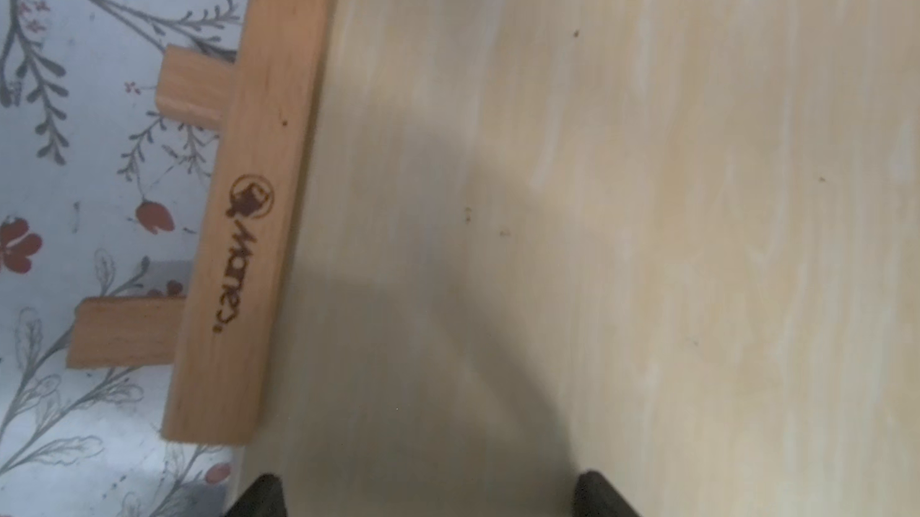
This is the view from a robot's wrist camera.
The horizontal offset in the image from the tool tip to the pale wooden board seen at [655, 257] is 0.059 metres to the right.
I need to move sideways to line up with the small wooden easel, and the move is 0.050 metres to the left.
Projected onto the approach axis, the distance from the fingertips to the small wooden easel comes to 0.015 metres.
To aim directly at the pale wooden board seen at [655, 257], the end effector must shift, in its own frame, up.
